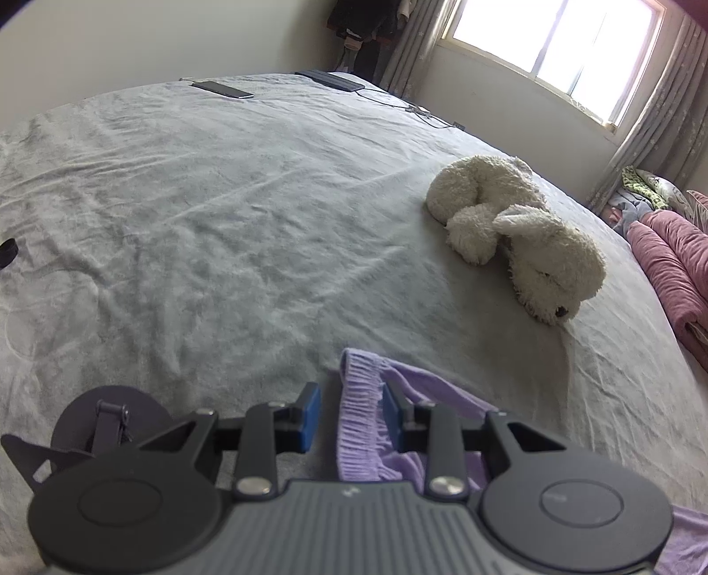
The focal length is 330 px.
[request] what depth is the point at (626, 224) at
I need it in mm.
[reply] It's about 1210mm away.
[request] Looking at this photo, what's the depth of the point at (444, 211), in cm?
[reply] Roughly 41.1cm from the viewpoint.
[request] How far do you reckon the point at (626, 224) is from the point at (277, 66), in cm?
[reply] Estimated: 216.2cm.
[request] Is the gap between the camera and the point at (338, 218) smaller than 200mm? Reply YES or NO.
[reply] NO
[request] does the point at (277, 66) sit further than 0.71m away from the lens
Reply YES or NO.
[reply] YES
